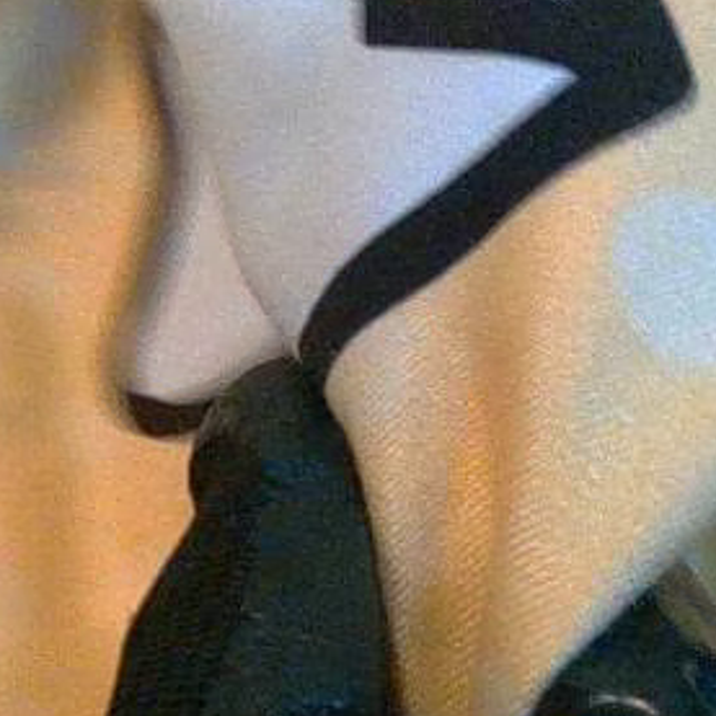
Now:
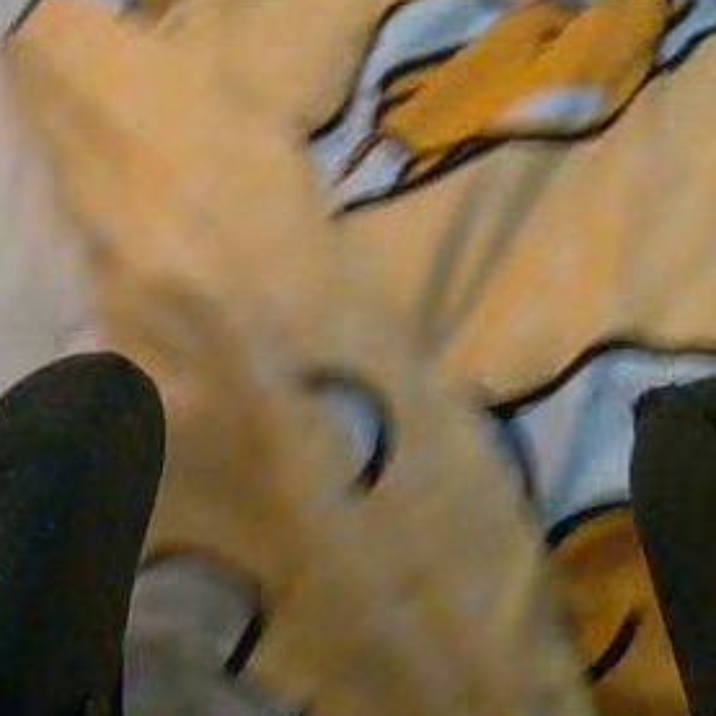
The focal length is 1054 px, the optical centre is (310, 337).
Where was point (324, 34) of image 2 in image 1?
out of view
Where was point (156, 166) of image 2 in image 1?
out of view
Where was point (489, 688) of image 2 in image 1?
out of view
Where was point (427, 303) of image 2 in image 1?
out of view
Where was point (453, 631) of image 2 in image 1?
out of view
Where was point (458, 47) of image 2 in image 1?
out of view
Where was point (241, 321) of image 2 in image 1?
out of view
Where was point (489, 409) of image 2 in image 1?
out of view
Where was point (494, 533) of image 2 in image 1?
out of view
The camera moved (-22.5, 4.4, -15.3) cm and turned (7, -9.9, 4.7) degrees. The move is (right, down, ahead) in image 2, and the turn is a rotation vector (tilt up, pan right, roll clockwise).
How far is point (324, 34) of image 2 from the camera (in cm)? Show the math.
Same point in image 1: out of view, so can't triangulate
Estimated depth ≈ 45.3 cm
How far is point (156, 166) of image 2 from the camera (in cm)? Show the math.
Same point in image 1: out of view, so can't triangulate
Estimated depth ≈ 33.6 cm
